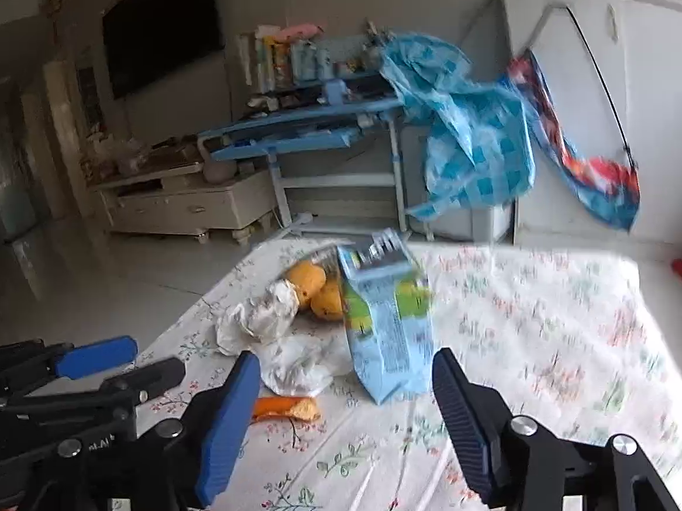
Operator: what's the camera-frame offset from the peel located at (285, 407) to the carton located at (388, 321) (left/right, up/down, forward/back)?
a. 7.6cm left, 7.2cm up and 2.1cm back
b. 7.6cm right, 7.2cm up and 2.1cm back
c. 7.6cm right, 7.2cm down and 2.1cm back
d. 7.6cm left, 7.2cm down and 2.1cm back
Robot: b.
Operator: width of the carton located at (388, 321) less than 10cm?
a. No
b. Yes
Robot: b.
